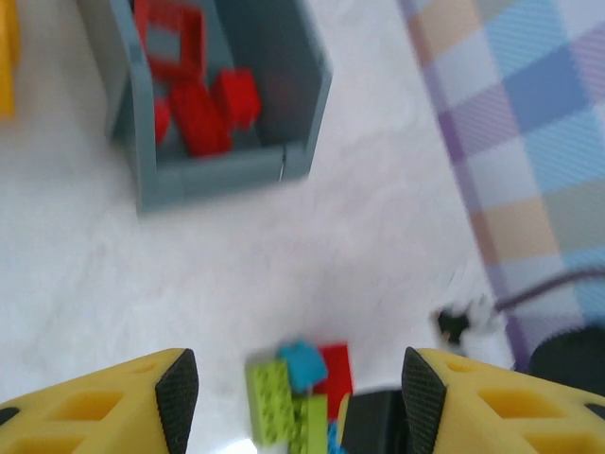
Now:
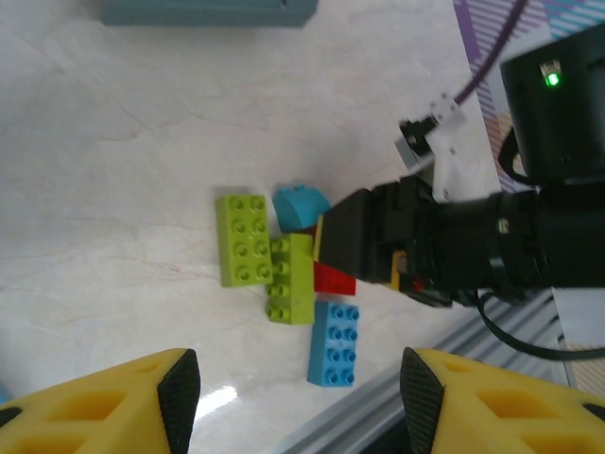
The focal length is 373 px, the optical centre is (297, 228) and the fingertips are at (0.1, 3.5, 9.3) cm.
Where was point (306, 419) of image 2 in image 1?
out of view
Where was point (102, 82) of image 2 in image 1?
[135, 254]
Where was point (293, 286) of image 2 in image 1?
[310, 445]
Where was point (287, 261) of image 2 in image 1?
[305, 422]
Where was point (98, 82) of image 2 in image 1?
[132, 255]
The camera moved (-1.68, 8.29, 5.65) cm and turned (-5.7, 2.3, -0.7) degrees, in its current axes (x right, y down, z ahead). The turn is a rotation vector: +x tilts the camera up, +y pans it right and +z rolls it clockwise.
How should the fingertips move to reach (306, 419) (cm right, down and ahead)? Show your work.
In image 1: out of view, so can't triangulate
Depth: about 28.7 cm
Right of the camera: about 0.8 cm
Down from the camera: about 14.9 cm
From the fingertips = (right, down, depth) - fingertips = (0.8, 14.9, 28.7) - (0.1, 3.5, 9.3) = (0.7, 11.4, 19.4) cm
Would the fingertips close on that exact spot? no
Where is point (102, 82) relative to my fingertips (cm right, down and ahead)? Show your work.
In image 1: (135, 254)
Lens distortion: small
Without the rotation = (135, 254) rotated by (5.7, -2.3, 0.7) degrees = (117, 215)
Parallax in y = 215 - 82 = 133 px
Pixels from centre = 215 - 228 = -13 px
Depth = (focal length * move down - pixels from centre * move ahead) / parallax = (373 * 8.29 - (-13) * 5.65) / 133 = (3092.17 - (-73.45)) / 133 = 3165.62 / 133 = 23.8 cm
Right of the camera: about -12.6 cm
Down from the camera: about -9.4 cm
From the fingertips = (right, down, depth) - fingertips = (-12.6, -9.4, 23.8) - (0.1, 3.5, 9.3) = (-12.7, -12.9, 14.5) cm
Would the fingertips close on that exact spot? no
